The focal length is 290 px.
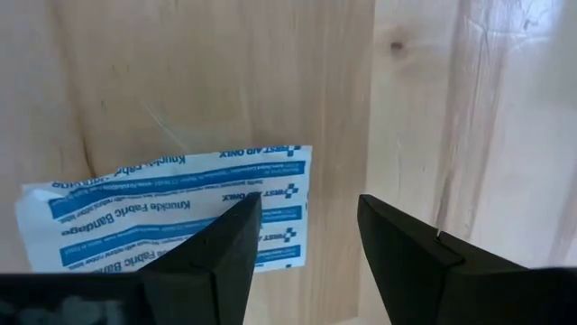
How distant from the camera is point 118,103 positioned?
8.5 cm

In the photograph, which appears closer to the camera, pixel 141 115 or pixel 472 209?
pixel 141 115

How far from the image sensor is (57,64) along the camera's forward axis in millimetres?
78

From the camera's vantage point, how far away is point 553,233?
0.158m

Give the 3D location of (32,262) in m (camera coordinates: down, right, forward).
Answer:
(0.032, -0.084, 0.095)

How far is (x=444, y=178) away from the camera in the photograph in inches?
4.91

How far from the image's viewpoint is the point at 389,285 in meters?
0.089

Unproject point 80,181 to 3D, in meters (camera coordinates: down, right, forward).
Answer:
(0.005, -0.063, 0.089)

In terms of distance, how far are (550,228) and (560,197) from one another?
0.064ft

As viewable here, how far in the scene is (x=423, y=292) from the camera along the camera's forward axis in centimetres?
7.1

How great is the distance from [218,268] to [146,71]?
0.194ft

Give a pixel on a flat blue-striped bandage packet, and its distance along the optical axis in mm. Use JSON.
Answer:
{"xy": [171, 212], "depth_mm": 100}

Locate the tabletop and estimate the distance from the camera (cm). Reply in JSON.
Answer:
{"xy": [433, 107], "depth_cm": 11.0}

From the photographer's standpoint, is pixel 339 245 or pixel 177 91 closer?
pixel 177 91

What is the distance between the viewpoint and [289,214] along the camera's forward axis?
11.2 centimetres

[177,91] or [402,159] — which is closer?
[177,91]

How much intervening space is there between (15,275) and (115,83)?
62mm

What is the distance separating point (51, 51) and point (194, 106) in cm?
3.8

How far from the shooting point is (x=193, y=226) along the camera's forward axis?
10.4 cm
